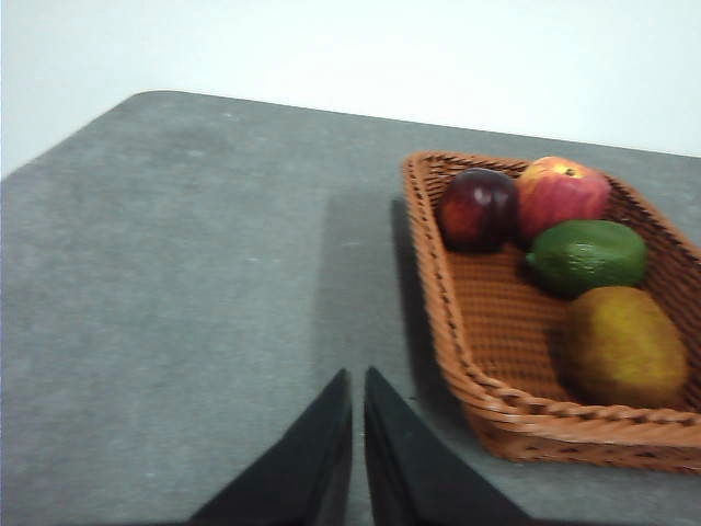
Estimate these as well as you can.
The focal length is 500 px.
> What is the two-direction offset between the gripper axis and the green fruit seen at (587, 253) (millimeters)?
The gripper should go 152 millimeters to the right and 40 millimeters down.
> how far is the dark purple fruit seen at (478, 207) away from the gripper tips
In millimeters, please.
My estimate: 270 millimeters.
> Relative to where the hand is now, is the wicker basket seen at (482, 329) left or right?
From what I can see, right.
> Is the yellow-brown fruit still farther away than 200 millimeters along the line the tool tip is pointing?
no
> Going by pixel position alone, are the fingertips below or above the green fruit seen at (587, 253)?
In the photo, the fingertips are below the green fruit seen at (587, 253).
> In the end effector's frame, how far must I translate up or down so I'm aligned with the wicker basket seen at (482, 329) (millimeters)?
You'd move 80 millimeters down.
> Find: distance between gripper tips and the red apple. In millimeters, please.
About 302 millimeters from the red apple.
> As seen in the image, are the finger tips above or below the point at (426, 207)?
The finger tips appear below the point at (426, 207) in the image.
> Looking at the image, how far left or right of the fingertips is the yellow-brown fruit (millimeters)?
Should be 130 millimeters to the right.
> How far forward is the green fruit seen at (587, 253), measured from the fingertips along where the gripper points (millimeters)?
It's 210 millimeters.
